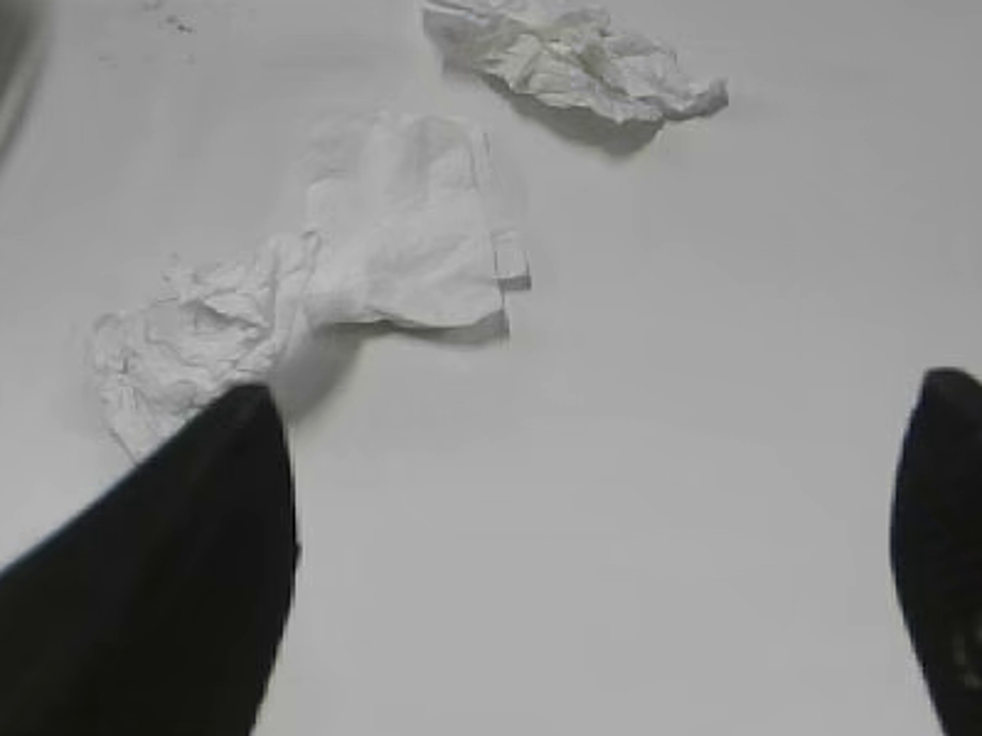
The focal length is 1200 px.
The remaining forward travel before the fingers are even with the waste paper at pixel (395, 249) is 24.4 cm.
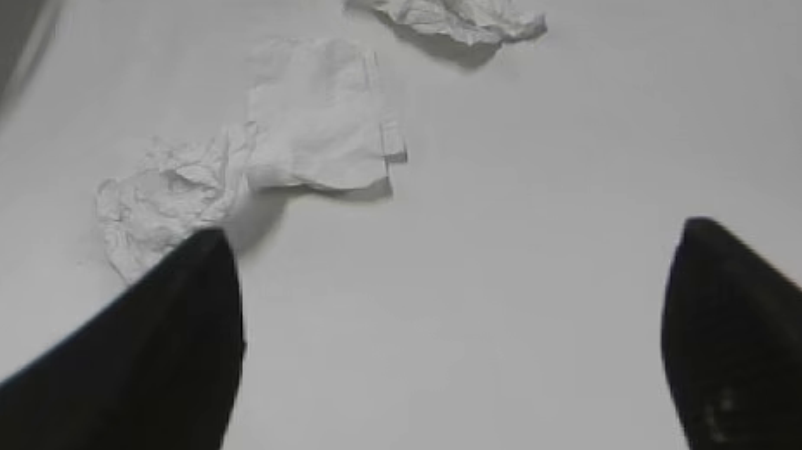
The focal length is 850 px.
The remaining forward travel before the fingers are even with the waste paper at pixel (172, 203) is 19.9 cm.
